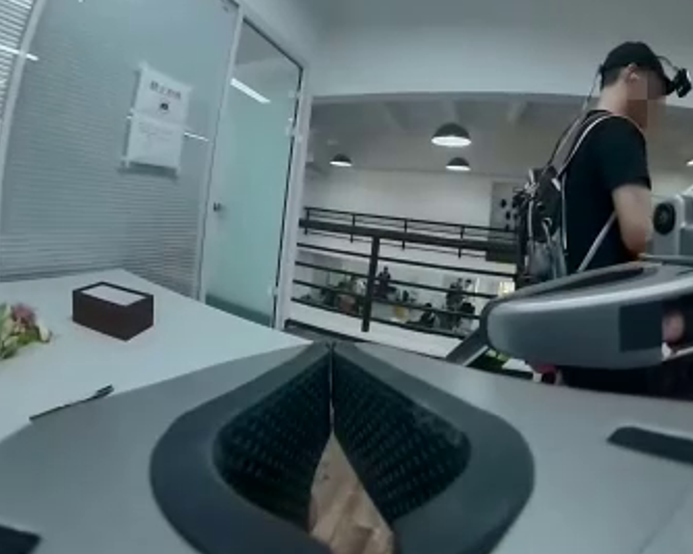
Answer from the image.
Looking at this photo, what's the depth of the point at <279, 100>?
Maybe 2.24 m.
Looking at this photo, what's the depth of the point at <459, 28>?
Maybe 2.02 m.
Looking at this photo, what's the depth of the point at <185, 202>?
Maybe 1.59 m.
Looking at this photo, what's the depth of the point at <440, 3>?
Maybe 2.00 m.
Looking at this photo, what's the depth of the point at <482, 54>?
Maybe 2.00 m.
